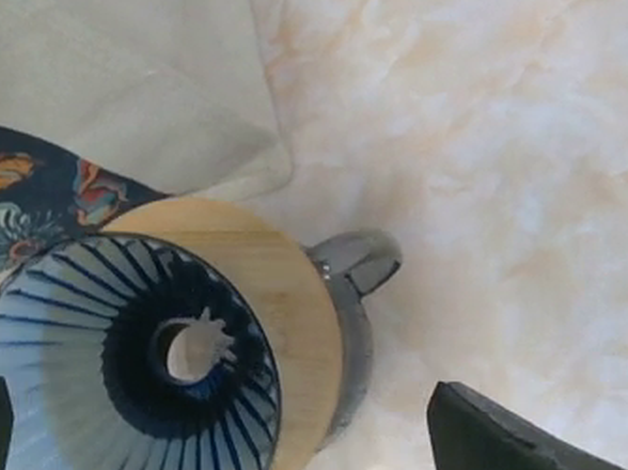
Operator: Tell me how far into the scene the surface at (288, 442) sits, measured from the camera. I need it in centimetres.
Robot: 24.5 cm
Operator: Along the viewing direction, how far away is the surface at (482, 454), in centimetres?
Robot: 12.2 cm
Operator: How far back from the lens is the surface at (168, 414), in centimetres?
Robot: 26.4 cm
